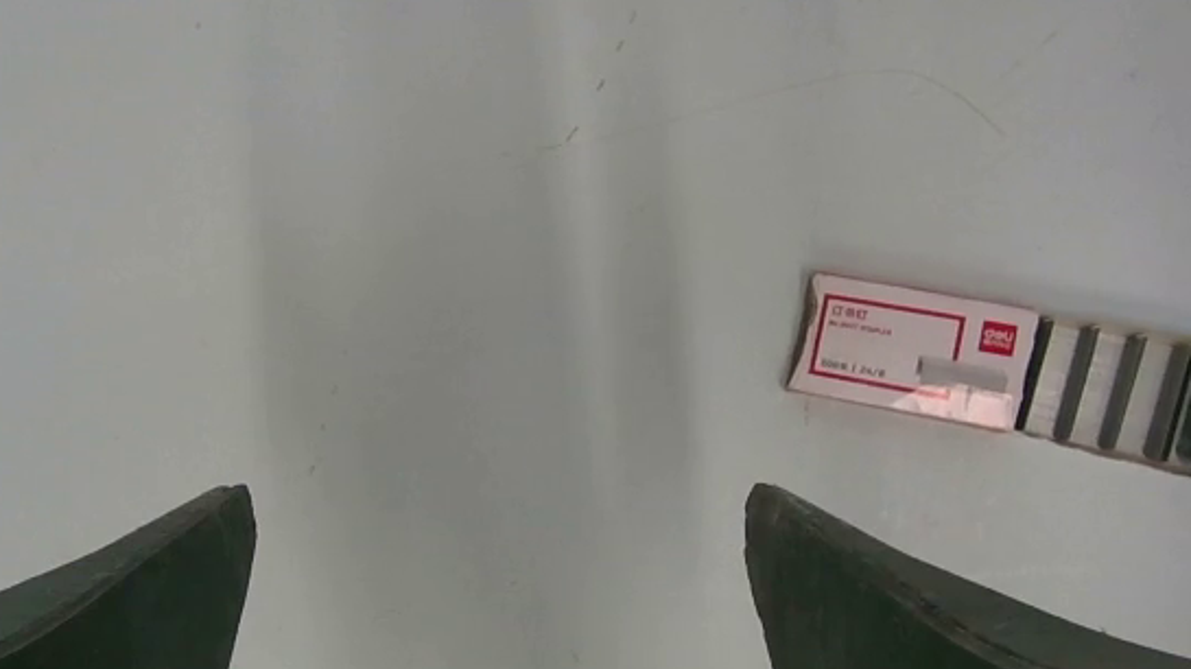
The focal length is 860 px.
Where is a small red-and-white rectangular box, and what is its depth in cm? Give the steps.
Position in the image: (892, 348)
Edge pixels: (804, 330), (1025, 372)
Size in the image = √((1025 − 804)² + (372 − 330)²) = 225 px
True size ≈ 7.0 cm
Distance from the camera = focal length × true size ÷ size in the image = 860 × 7.0 ÷ 225 = 26.8 cm
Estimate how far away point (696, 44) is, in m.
0.303
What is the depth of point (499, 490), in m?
0.309
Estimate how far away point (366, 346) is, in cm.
32.4
